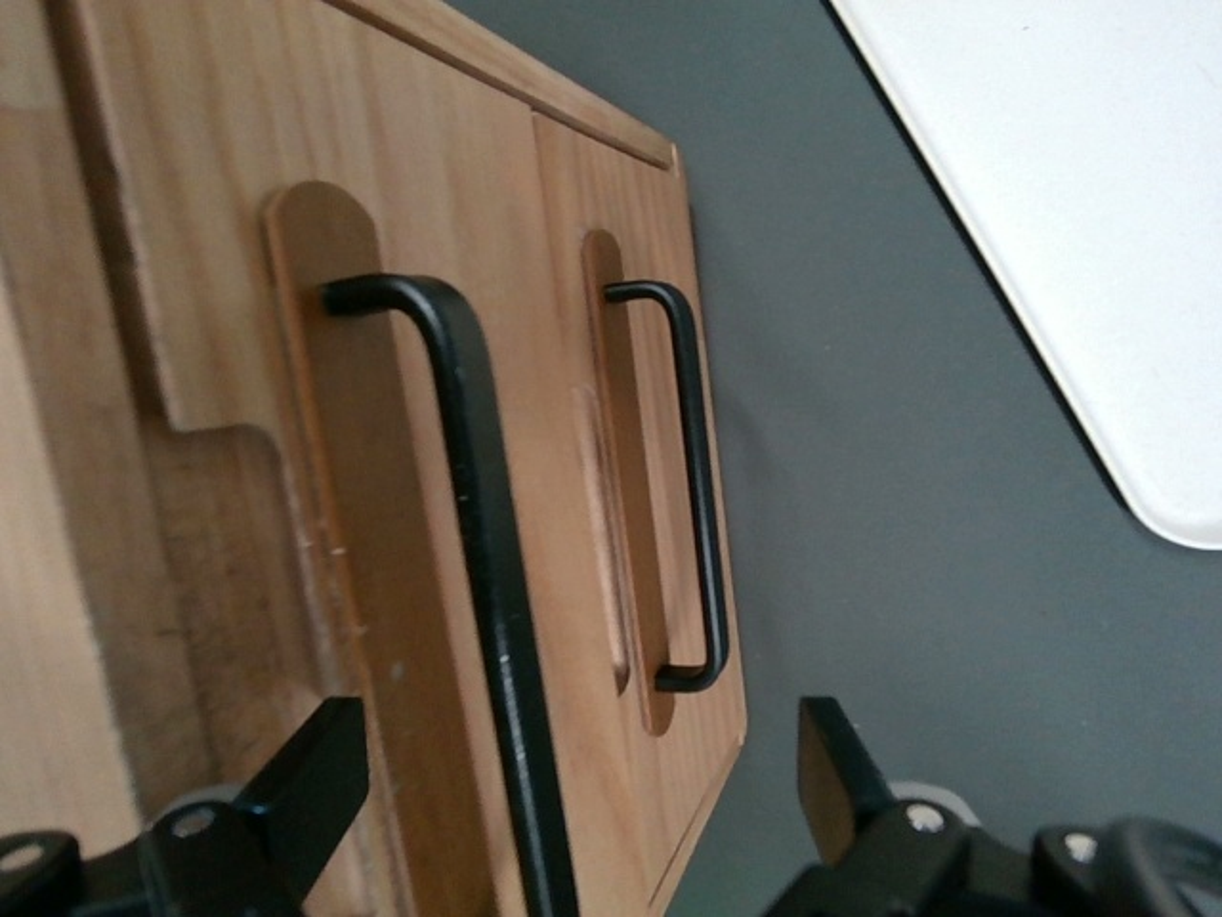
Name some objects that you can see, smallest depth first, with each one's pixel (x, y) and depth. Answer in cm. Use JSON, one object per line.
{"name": "wooden cabinet", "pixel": [256, 524], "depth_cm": 14.0}
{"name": "white tray", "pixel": [1077, 144], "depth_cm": 32.7}

